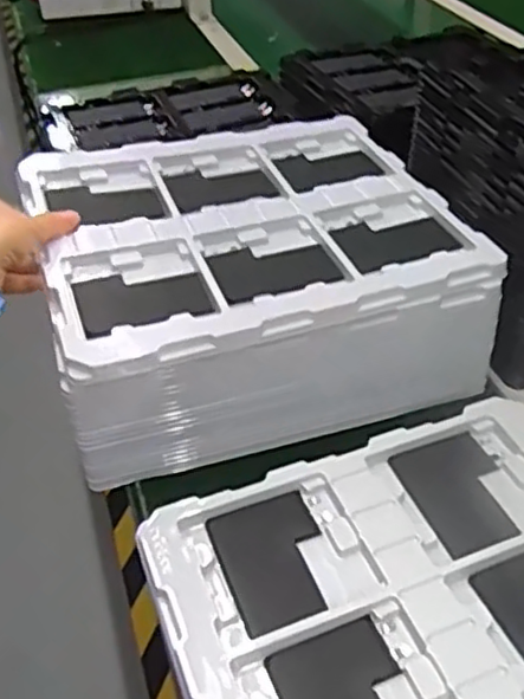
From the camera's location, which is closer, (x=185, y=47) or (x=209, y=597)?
(x=209, y=597)

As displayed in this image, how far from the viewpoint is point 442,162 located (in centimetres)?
64.3

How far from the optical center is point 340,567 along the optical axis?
0.448 m

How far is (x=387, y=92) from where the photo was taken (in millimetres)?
832

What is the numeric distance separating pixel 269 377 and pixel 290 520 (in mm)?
109

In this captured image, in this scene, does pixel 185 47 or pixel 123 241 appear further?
pixel 185 47

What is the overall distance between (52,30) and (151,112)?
553 millimetres

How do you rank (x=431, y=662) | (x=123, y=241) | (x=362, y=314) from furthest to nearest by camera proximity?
(x=123, y=241) → (x=362, y=314) → (x=431, y=662)

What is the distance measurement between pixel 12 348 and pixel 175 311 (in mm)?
813

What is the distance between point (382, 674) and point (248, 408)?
21.5cm

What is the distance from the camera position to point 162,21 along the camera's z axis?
4.601 feet

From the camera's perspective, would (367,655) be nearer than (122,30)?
Yes

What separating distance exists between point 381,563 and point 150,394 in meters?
0.186

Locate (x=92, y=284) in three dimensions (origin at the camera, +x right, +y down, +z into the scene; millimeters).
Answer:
(-122, -47, 555)

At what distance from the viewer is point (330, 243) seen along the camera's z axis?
0.594 meters

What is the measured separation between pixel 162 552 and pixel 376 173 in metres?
0.389

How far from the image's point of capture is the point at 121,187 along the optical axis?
2.168 feet

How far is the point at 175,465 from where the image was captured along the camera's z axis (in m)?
0.563

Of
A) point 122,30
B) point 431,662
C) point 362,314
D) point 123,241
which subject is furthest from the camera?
point 122,30

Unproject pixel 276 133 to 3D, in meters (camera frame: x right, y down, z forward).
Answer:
(0.013, -0.203, 0.717)

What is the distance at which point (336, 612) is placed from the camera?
42.3 cm

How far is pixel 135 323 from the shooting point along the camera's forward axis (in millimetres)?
504

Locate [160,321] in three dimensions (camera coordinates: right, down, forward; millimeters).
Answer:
(-68, -19, 512)
